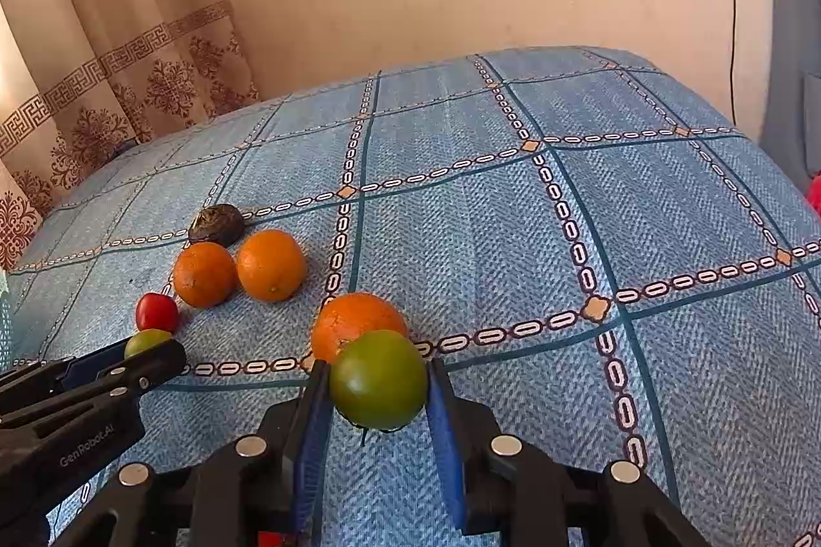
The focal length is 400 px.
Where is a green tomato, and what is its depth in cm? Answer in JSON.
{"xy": [376, 381], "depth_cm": 10.4}
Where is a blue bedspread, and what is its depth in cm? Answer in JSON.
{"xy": [613, 273], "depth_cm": 15.6}
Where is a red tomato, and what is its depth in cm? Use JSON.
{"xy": [154, 311], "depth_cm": 20.4}
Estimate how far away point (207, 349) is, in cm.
19.7
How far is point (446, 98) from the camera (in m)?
0.338
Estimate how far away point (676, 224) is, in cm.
16.2
